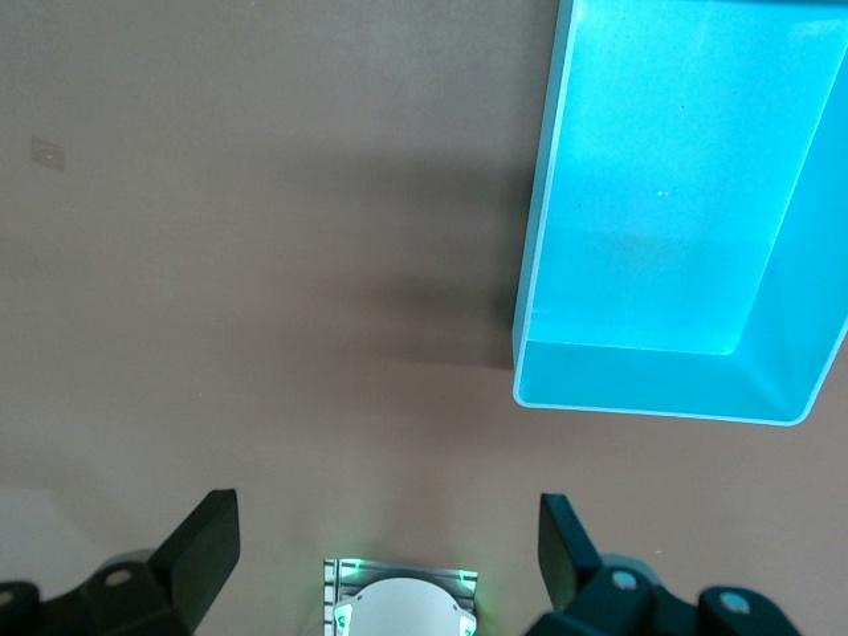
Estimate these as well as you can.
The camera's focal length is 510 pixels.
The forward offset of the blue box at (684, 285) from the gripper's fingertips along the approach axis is 31 cm.
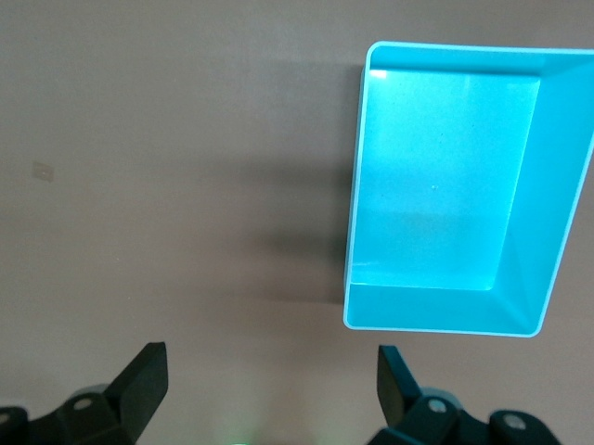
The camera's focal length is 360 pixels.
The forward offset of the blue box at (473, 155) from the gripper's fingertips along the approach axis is 32 cm.
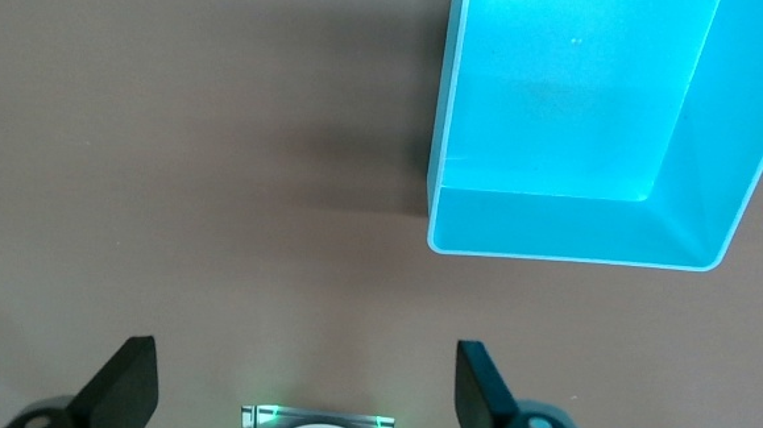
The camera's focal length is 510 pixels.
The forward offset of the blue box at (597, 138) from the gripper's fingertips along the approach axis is 31 cm.
